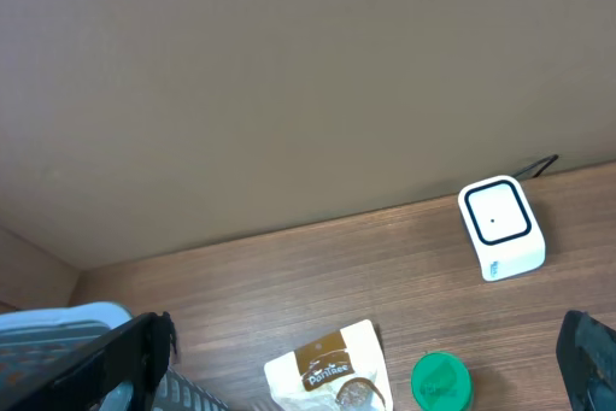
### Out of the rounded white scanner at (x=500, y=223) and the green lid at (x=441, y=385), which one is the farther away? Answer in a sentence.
Ranking the rounded white scanner at (x=500, y=223) and the green lid at (x=441, y=385) by depth, the farther comes out as the rounded white scanner.

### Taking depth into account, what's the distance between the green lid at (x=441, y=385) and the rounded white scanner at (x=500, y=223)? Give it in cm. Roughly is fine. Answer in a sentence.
Going straight from the green lid at (x=441, y=385) to the rounded white scanner at (x=500, y=223) covers 22 cm.

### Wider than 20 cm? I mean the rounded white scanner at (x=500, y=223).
Nope.

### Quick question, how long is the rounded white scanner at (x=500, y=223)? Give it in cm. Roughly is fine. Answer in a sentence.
Measured along its longest side, the rounded white scanner at (x=500, y=223) is about 14 cm.

